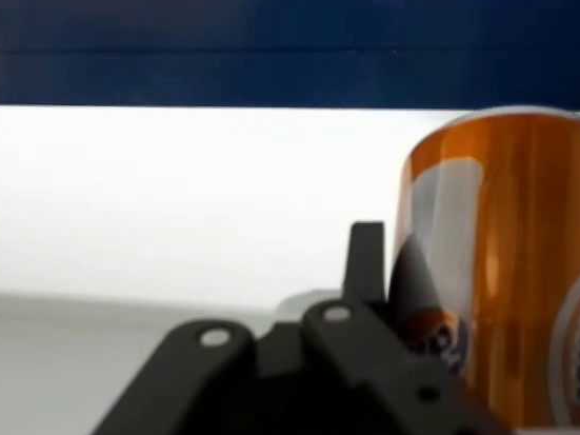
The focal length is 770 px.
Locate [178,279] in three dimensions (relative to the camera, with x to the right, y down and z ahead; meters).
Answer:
(-0.061, 0.034, 0.444)

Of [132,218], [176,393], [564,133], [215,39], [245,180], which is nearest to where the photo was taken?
[176,393]

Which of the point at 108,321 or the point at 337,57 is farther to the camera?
the point at 108,321

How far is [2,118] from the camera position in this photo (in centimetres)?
28.1

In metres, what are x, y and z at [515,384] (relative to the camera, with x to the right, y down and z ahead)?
(0.039, 0.029, 0.131)

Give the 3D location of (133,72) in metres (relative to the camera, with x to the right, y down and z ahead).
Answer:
(-0.052, -0.049, 0.264)

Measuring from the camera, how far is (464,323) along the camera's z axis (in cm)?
13.9

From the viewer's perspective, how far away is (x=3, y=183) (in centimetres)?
34.3

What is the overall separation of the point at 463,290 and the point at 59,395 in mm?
485

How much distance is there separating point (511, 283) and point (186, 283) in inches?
12.92

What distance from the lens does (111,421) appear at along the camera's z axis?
0.103 meters

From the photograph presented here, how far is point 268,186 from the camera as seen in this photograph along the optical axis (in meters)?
0.298

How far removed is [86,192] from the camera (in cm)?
33.7

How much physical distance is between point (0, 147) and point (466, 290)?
223mm

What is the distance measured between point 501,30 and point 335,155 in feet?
0.229

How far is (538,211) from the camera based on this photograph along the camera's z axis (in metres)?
0.143

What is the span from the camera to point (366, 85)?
0.236 m

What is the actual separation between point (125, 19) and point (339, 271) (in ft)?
0.543

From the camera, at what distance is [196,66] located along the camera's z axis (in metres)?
0.258

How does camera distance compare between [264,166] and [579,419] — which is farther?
[264,166]

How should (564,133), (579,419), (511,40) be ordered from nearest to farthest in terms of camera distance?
(579,419) → (564,133) → (511,40)

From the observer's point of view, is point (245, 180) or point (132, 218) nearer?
point (245, 180)

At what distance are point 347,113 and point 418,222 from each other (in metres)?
0.086
